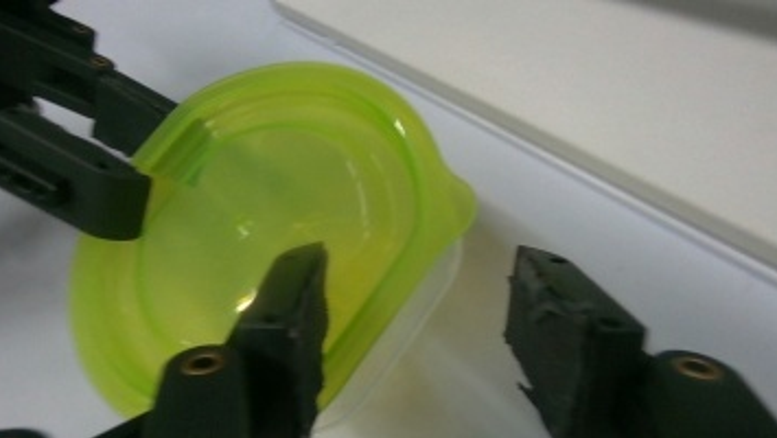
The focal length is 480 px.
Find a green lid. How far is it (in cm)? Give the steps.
Location: (290, 160)
Endpoints: (128, 412), (383, 86)
Size in the image = sqrt((383 - 128)^2 + (412 - 86)^2) = 414 px
Actual size ≈ 10.2 cm
Distance from the camera = focal length * actual size / size in the image = 480 * 10.2 / 414 = 11.8 cm
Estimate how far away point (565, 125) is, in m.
0.18
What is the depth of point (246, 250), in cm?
12.7
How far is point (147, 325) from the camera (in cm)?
12.4
